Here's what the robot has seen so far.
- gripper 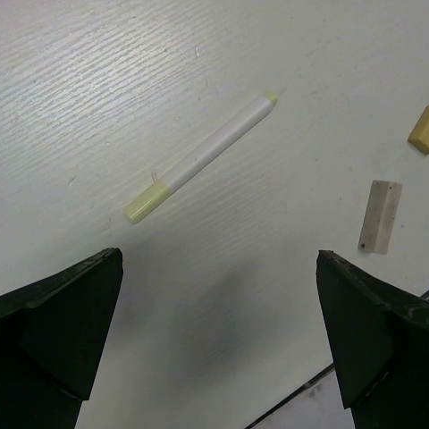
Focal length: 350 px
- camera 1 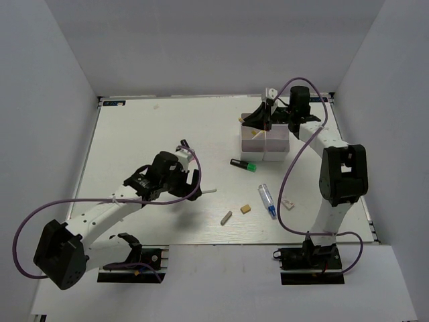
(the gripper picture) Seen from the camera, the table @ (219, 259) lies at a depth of 24.5 centimetres.
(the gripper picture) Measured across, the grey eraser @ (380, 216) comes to 2.1 centimetres.
